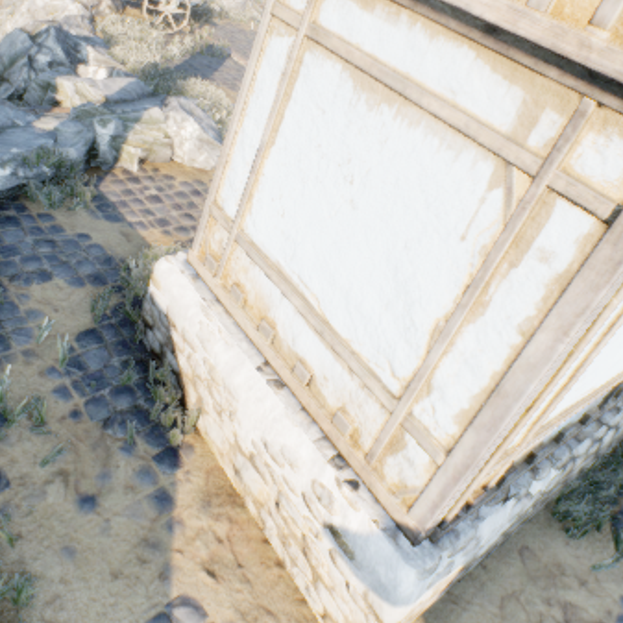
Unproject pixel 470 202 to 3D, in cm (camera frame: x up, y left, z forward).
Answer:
(63, -88, 333)

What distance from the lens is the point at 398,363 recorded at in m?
3.99

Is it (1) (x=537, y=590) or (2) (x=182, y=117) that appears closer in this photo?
(1) (x=537, y=590)

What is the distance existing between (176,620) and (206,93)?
359 inches

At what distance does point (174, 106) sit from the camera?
29.5ft

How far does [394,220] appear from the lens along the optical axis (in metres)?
3.74

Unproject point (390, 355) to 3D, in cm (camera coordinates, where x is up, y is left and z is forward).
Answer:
(-25, -50, 402)

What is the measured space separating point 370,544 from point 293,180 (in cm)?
248

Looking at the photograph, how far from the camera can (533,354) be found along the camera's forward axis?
326 cm

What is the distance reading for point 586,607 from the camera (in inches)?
223

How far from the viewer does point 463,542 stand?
14.4 feet

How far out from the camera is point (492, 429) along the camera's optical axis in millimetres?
3551

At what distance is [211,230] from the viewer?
5.21 meters

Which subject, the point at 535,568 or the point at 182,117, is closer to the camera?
the point at 535,568

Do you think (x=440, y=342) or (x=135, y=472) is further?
(x=135, y=472)

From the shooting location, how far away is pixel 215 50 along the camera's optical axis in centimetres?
1350

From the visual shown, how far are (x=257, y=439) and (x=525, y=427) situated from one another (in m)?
1.94

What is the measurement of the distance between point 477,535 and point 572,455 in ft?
4.81

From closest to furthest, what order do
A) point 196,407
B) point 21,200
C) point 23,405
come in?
point 23,405 < point 196,407 < point 21,200

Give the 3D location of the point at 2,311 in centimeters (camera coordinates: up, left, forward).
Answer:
(2, 299, 557)

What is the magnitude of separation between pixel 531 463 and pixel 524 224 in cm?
241

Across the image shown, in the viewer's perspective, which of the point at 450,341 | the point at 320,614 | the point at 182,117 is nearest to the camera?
the point at 450,341

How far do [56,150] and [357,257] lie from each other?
549 cm
